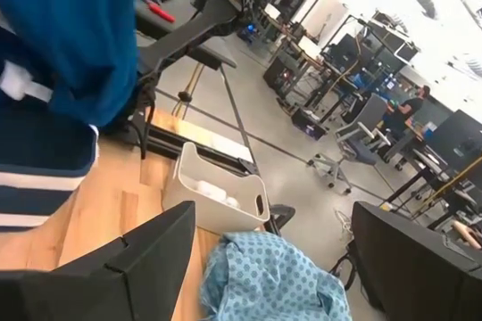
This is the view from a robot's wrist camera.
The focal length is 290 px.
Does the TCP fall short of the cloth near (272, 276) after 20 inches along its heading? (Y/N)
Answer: N
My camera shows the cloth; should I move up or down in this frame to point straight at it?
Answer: Down
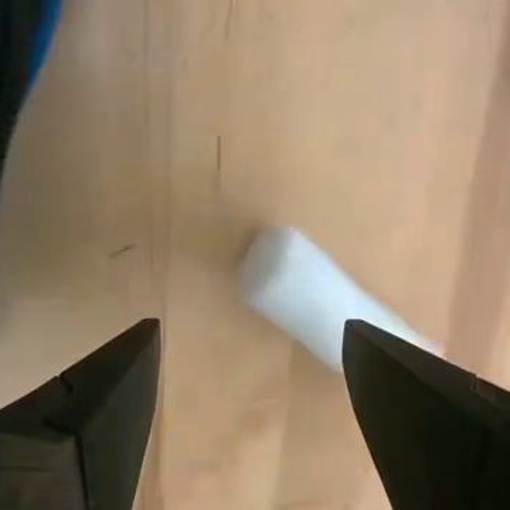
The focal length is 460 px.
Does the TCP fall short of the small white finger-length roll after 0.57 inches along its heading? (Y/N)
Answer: Y
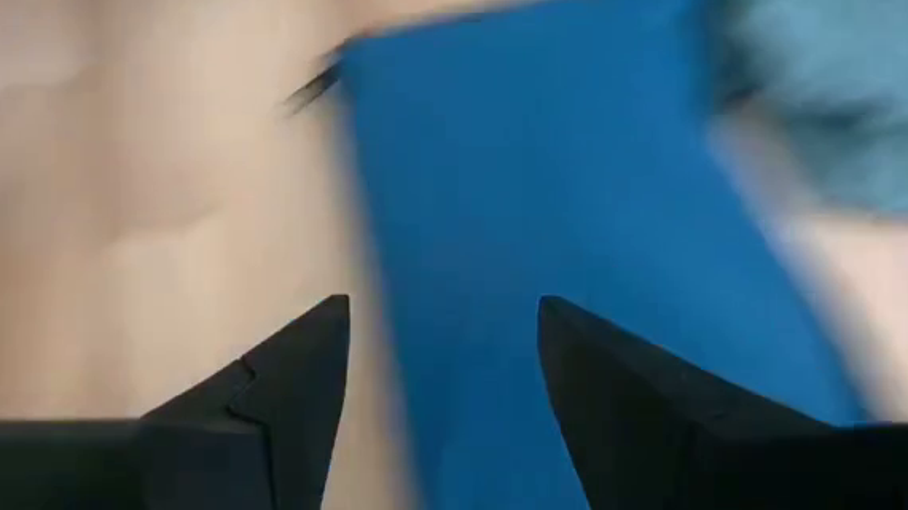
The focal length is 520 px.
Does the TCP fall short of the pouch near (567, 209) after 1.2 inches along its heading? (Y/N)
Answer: Y
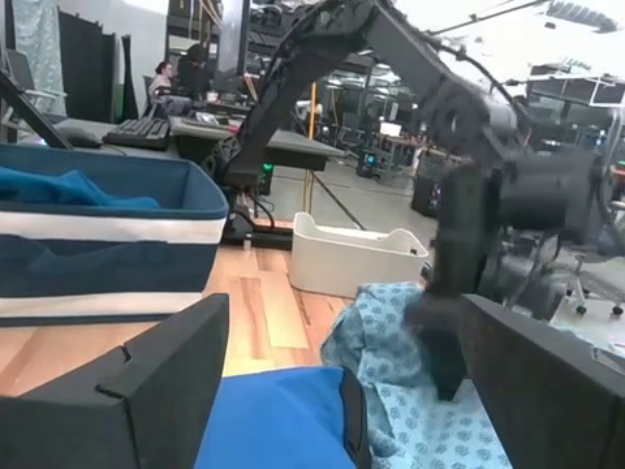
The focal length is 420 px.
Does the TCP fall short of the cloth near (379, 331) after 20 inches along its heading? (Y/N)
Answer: N
